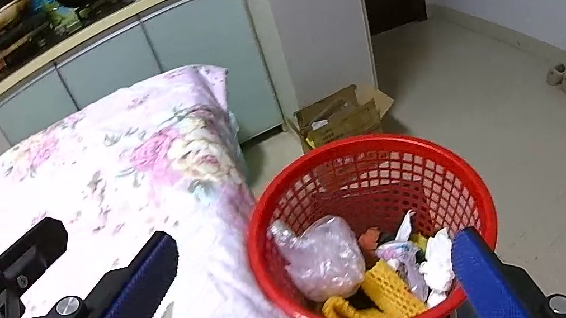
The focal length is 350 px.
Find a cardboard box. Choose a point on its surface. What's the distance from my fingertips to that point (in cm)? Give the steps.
Where the fingertips would meet: pixel (317, 235), depth ≈ 12.9 cm
Cardboard box: pixel (356, 109), depth ≈ 114.1 cm
Ahead = object depth - fingertip depth = 114.1 - 12.9 = 101.2 cm
Right of the fingertips ≈ 13.8 cm
Down from the fingertips ≈ -13.9 cm
Total distance = √(ahead² + right² + down²) = √(101.2² + 13.8² + (-13.9)²) = 103.1 cm
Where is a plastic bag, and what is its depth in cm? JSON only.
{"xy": [325, 260], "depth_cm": 27.2}
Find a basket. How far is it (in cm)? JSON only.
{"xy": [368, 179], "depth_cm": 36.9}
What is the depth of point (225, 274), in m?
0.236
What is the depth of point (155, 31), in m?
1.082
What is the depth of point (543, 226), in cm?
87.7
